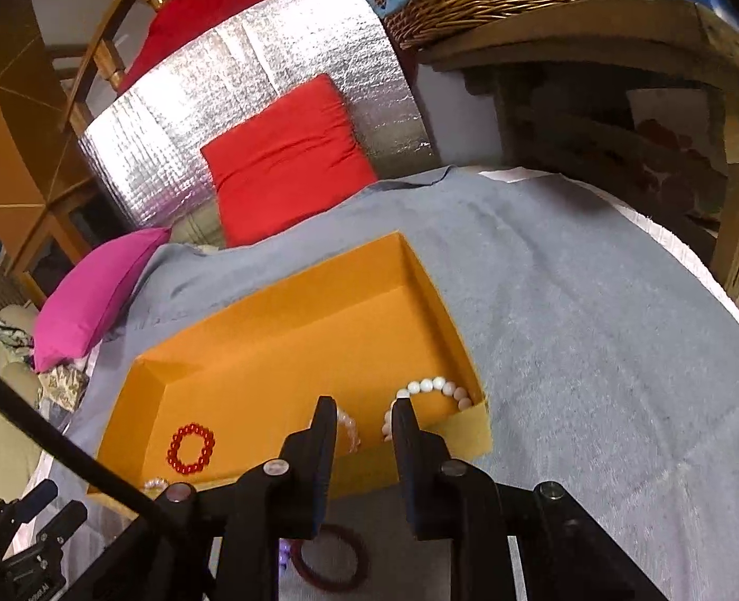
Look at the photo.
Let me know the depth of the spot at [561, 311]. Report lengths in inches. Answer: The spot at [561, 311] has a depth from the camera of 9 in.
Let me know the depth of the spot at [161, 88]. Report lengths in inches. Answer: The spot at [161, 88] has a depth from the camera of 26 in.
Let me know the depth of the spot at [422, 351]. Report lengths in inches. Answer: The spot at [422, 351] has a depth from the camera of 10 in.
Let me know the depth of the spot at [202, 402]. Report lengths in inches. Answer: The spot at [202, 402] has a depth from the camera of 12 in.
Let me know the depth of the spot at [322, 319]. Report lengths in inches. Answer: The spot at [322, 319] has a depth from the camera of 13 in.
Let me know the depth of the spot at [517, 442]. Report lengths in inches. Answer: The spot at [517, 442] has a depth from the camera of 7 in.
